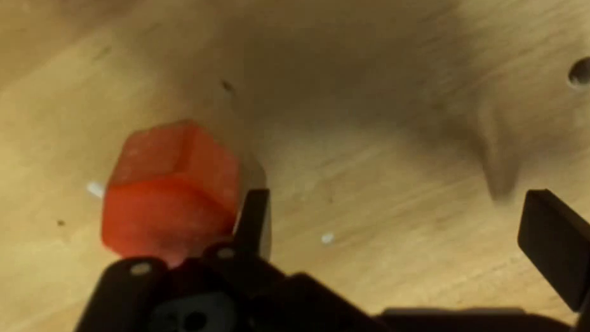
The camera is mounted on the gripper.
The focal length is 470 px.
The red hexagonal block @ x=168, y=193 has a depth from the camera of 12 centimeters.
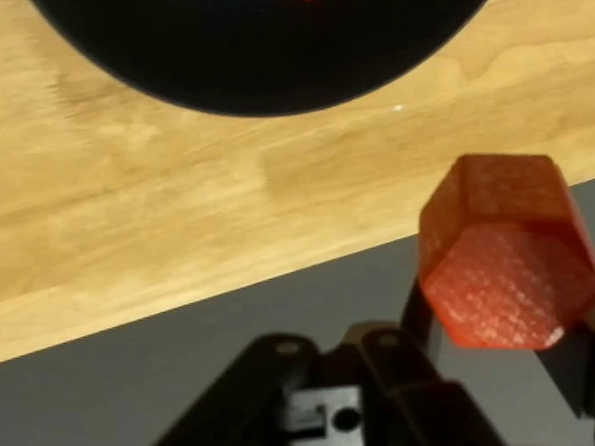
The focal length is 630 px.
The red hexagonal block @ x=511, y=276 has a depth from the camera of 13 centimeters.
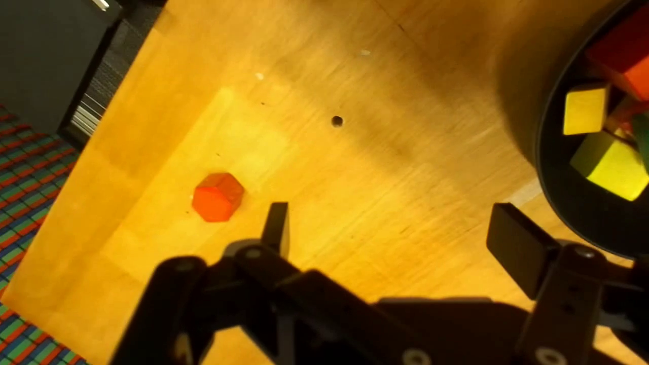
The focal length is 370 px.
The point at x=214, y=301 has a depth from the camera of 11 centimeters.
